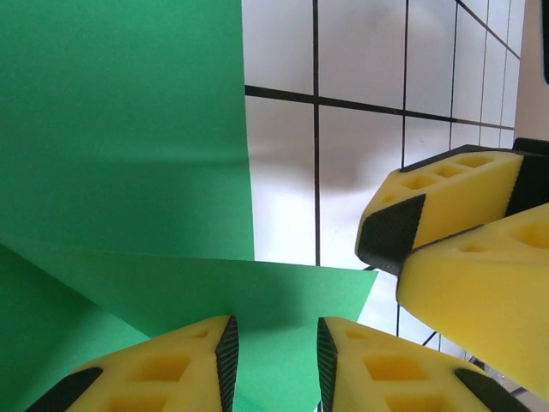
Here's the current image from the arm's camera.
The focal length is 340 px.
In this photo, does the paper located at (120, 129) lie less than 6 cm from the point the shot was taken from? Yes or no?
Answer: No
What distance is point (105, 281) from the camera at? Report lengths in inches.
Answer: 3.3 in
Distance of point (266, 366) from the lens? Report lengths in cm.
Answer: 11.0 cm
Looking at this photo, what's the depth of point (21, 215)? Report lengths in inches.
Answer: 3.3 in
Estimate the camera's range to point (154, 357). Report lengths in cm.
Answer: 7.1 cm
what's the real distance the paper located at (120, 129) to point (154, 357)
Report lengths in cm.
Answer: 6.5 cm
